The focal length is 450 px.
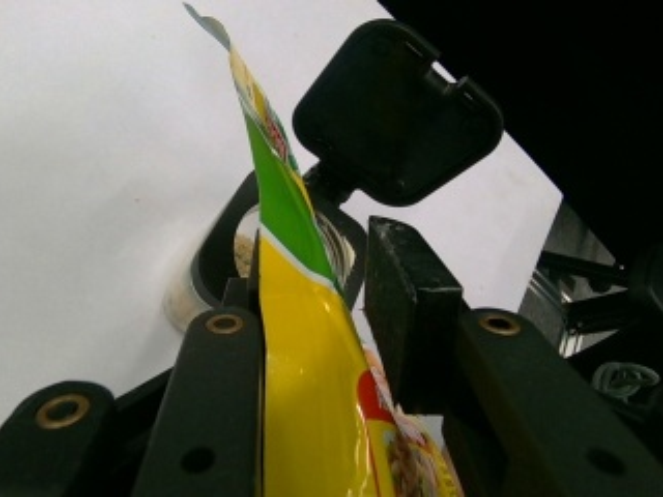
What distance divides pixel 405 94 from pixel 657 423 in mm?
143

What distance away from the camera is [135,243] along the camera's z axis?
0.817ft

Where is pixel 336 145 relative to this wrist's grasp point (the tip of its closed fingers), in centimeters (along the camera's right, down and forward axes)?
(0.3, -5.0, 9.8)

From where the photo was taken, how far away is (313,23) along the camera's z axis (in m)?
0.378

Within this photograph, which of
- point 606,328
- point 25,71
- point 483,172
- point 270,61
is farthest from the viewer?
point 606,328

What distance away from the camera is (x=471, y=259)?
1.251 feet

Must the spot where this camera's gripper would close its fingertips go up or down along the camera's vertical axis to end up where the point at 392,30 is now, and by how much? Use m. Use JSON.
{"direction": "up", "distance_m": 0.081}

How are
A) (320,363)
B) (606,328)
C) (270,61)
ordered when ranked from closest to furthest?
(320,363) → (270,61) → (606,328)

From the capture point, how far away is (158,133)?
0.908 ft

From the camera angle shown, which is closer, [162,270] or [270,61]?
[162,270]

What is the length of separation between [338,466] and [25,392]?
0.200m

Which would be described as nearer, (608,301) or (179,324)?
(179,324)

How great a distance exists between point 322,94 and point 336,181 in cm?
4.7

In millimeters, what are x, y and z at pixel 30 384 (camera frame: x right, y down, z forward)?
(-145, 66, 203)

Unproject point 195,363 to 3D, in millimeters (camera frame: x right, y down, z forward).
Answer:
(-20, 17, 65)

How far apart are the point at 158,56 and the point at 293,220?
0.818 feet

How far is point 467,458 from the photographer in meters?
0.074

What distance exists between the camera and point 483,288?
37.8 centimetres

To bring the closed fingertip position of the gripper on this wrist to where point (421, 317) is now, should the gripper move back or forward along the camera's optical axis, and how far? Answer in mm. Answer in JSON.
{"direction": "back", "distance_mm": 31}

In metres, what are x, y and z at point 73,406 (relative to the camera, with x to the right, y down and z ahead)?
(-0.036, 0.022, 0.059)

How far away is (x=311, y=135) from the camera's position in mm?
210

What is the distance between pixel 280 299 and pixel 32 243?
0.199m

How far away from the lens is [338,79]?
18.5 cm

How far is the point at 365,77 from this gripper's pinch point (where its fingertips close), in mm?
100

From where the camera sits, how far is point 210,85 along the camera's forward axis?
0.307 m

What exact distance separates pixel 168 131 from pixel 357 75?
15.2 cm

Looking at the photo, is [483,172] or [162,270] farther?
[483,172]
